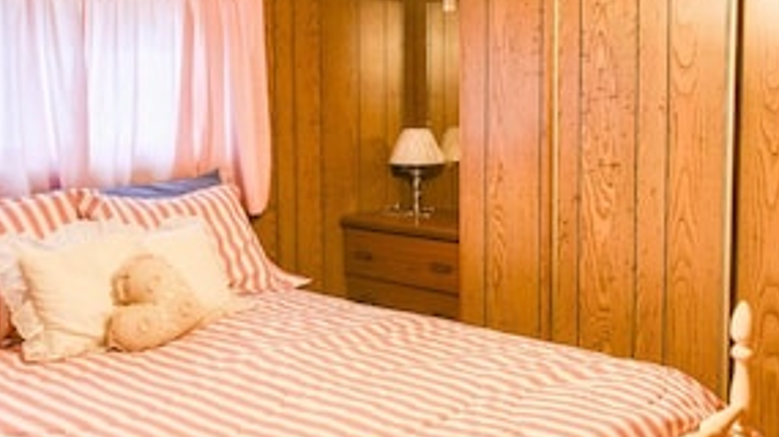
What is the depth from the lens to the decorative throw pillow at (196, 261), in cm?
261.5
